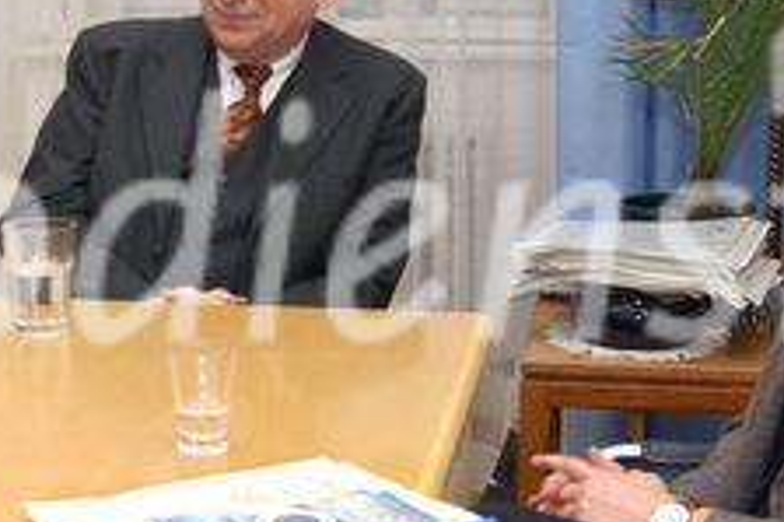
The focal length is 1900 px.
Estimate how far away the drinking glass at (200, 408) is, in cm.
185.1
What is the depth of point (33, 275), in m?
2.348
